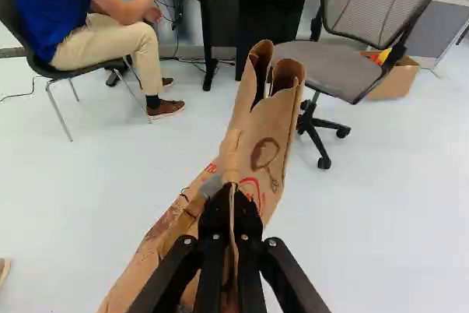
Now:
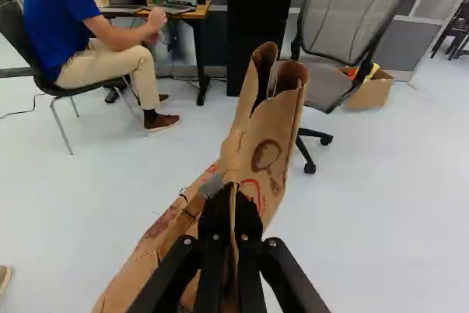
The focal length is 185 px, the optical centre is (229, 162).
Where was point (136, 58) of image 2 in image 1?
[138, 36]
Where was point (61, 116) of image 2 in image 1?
[59, 100]
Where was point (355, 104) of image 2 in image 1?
[377, 93]
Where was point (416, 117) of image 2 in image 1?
[440, 110]
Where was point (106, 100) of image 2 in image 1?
[107, 83]
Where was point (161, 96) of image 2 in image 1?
[165, 80]
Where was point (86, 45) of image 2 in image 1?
[84, 22]
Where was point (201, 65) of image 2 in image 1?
[208, 46]
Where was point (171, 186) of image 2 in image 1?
[175, 178]
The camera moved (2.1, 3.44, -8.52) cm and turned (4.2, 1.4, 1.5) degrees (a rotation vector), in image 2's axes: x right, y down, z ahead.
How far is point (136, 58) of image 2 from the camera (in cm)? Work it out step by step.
Same point in image 1: (138, 36)
Lens distortion: small
Without the rotation = (138, 36) rotated by (-4.2, -1.4, -1.5) degrees = (134, 56)
Shift in x = 134 − 136 = -2 px, too small to triangulate
Depth ≈ 105.0 cm
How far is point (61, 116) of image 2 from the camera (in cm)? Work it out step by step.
Same point in image 1: (59, 100)
Lens distortion: small
Without the rotation = (59, 100) rotated by (-4.2, -1.4, -1.5) degrees = (53, 118)
Shift in x = 53 − 61 = -8 px, too small to triangulate
Depth ≈ 165.0 cm
